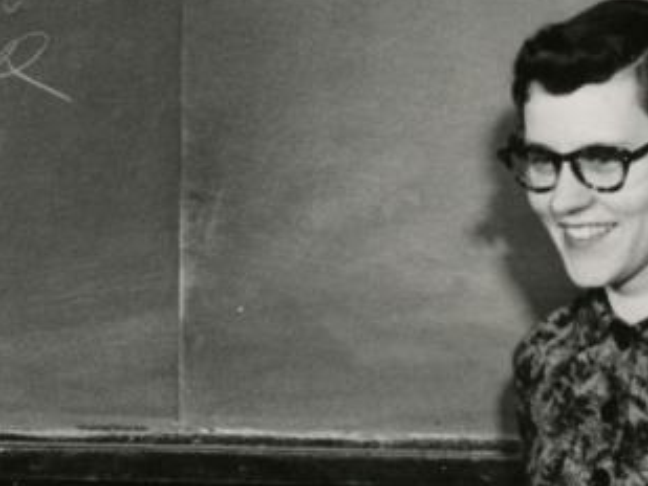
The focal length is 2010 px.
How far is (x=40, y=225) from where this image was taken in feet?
10.3

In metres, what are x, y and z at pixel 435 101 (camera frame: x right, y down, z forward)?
(0.17, -0.22, 3.14)

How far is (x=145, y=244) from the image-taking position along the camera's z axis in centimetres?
314

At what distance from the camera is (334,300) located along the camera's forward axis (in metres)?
3.18

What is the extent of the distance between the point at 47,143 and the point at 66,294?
0.79ft

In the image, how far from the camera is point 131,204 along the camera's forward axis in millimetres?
3134

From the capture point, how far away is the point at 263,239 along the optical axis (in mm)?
3160

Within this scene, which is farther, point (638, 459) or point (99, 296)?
point (99, 296)

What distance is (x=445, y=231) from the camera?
10.4ft

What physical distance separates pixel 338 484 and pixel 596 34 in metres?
1.21

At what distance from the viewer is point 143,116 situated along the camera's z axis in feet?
10.2

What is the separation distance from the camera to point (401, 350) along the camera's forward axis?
3196 millimetres

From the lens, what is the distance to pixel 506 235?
3.18 m

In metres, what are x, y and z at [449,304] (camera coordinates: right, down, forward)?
(0.19, 0.10, 3.19)

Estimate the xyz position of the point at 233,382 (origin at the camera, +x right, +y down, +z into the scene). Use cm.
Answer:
(-14, 22, 319)

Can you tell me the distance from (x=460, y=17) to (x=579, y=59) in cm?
98

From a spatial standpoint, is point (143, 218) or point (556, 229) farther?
point (143, 218)

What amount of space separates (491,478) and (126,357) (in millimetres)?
596

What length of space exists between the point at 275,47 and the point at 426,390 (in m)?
0.59

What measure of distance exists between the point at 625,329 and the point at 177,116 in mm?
1064

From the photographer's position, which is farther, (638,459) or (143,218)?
(143,218)
